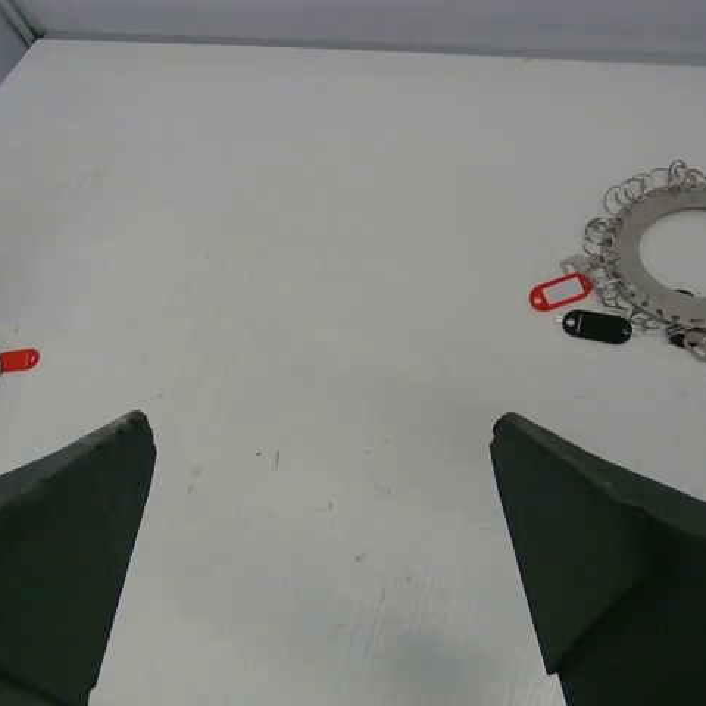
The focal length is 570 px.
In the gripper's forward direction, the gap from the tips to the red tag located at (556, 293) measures 24 cm.
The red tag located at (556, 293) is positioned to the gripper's right.
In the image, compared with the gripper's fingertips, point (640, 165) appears higher.
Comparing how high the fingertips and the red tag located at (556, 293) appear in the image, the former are lower.
